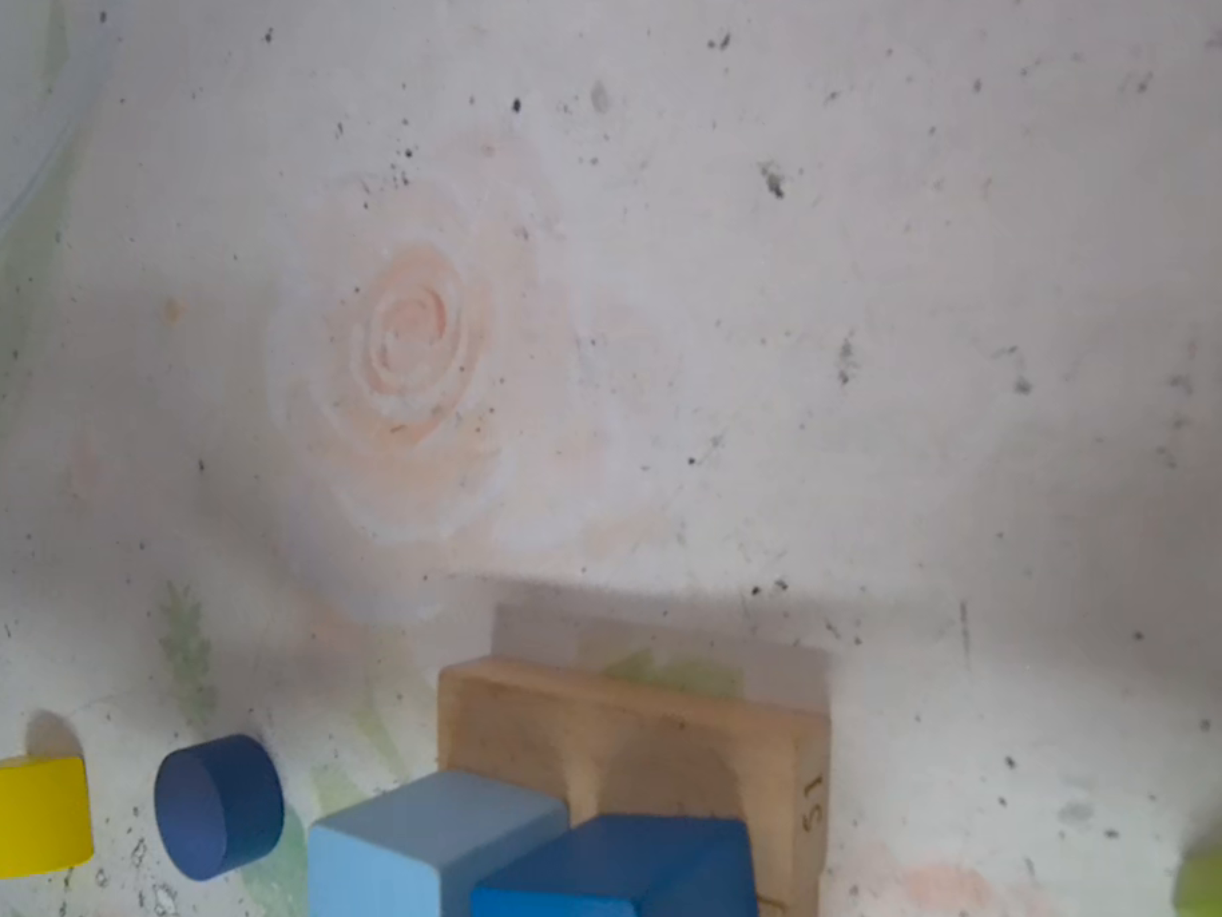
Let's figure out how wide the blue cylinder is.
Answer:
About 3.1 cm
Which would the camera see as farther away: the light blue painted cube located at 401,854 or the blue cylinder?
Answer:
The blue cylinder
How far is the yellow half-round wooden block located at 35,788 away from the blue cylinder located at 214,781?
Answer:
About 9.7 cm
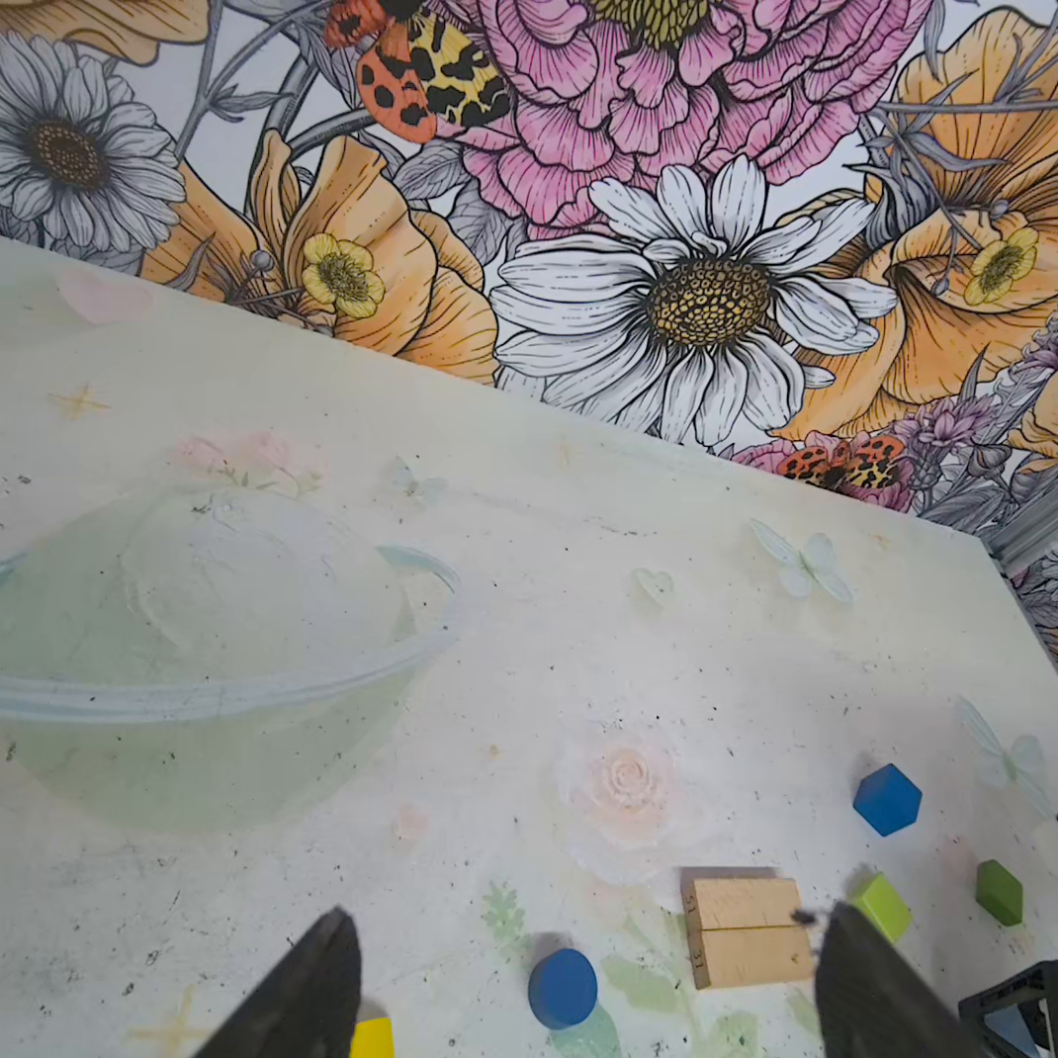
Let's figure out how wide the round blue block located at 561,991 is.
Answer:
About 3.3 cm
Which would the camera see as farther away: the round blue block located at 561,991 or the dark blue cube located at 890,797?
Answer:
The dark blue cube
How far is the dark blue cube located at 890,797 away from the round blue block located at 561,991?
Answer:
About 27.4 cm
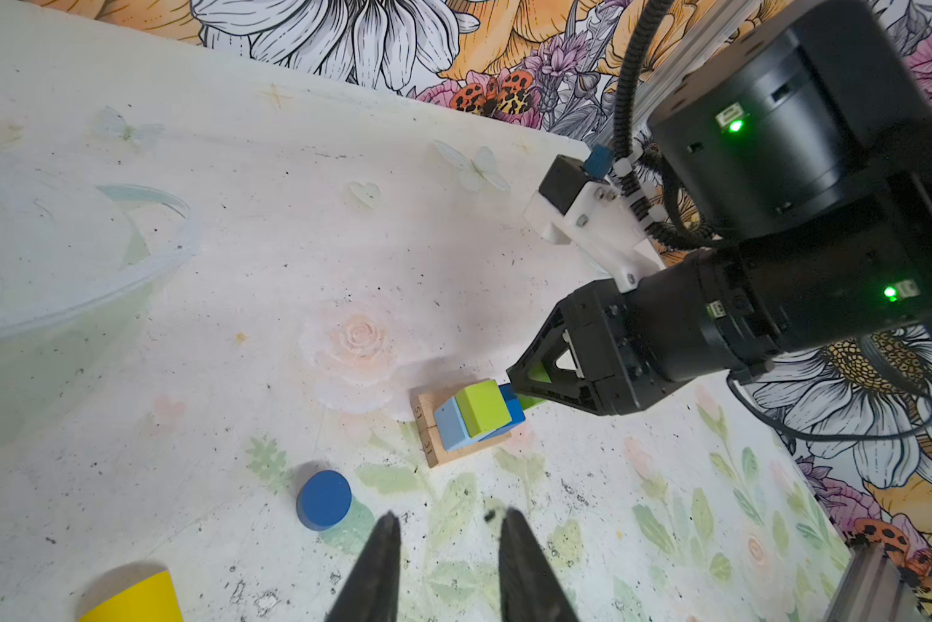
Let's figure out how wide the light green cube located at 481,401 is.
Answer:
About 3.3 cm
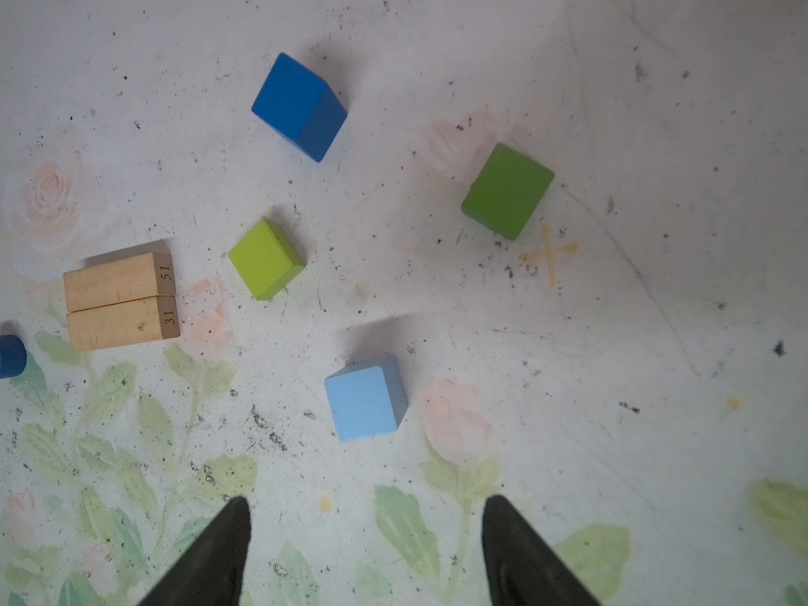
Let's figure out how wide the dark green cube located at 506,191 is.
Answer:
About 2.8 cm
